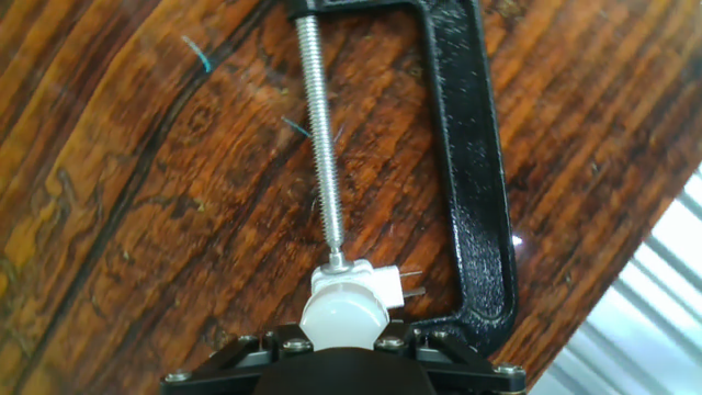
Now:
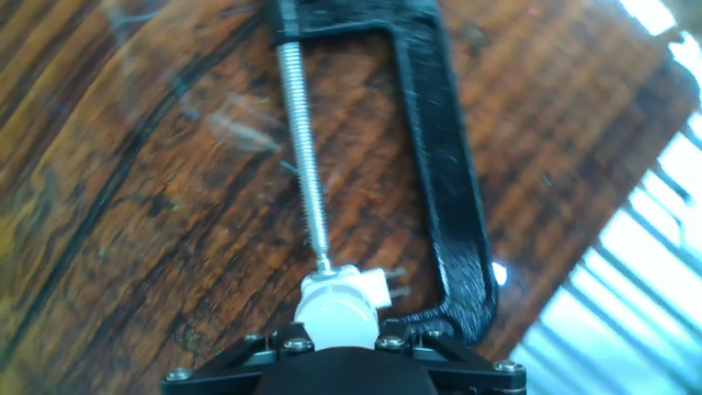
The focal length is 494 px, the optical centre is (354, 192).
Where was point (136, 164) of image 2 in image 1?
[155, 164]
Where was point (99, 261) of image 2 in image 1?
[124, 264]
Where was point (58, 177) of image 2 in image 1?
[74, 180]
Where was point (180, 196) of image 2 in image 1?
[204, 196]
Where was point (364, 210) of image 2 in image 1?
[398, 204]
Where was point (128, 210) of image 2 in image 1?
[151, 211]
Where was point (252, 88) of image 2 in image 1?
[271, 78]
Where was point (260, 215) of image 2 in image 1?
[289, 213]
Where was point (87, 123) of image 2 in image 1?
[100, 122]
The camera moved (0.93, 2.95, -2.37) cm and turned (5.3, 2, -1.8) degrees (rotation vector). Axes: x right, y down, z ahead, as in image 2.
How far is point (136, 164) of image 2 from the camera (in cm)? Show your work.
Same point in image 1: (155, 164)
Lens distortion: small
Without the rotation = (155, 164) rotated by (-5.3, -2, 1.8) degrees = (135, 203)
Parallax in y = 203 − 164 = 39 px
Pixels from centre = 203 − 192 = 11 px
Depth = (focal length × move down − pixels from centre × move ahead) / parallax = (494 × 2.95 − 11 × (-2.37)) / 39 = (1457.3 − (-26.07)) / 39 = 1483.37 / 39 = 38.0 cm
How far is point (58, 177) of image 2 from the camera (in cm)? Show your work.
Same point in image 1: (74, 180)
Lens distortion: small
Without the rotation = (74, 180) rotated by (-5.3, -2, 1.8) degrees = (50, 217)
Parallax in y = 217 − 177 = 40 px
Pixels from centre = 217 − 192 = 25 px
Depth = (focal length × move down − pixels from centre × move ahead) / parallax = (494 × 2.95 − 25 × (-2.37)) / 40 = (1457.3 − (-59.25)) / 40 = 1516.55 / 40 = 37.9 cm
